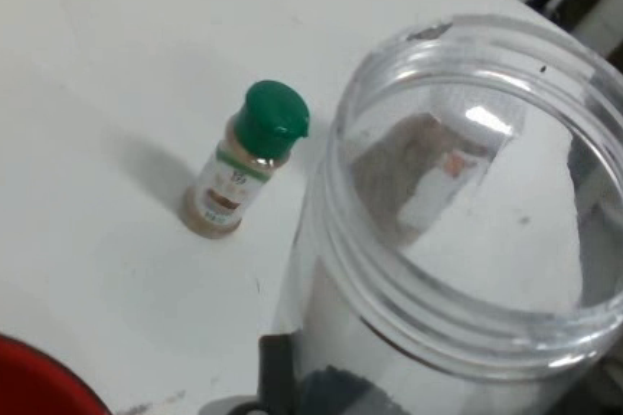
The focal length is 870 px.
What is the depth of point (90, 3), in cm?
56.7
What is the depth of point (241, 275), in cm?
50.7
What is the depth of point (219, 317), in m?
0.485
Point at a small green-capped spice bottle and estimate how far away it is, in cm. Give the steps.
Position in the image: (271, 120)
Edges: (217, 144), (270, 177)
Size in pixels = sqrt((270 - 217)**2 + (177 - 144)**2) = 62 px
Actual size ~ 3.3 cm
Depth = focal length * actual size / size in pixels = 870 * 3.3 / 62 = 46.3 cm
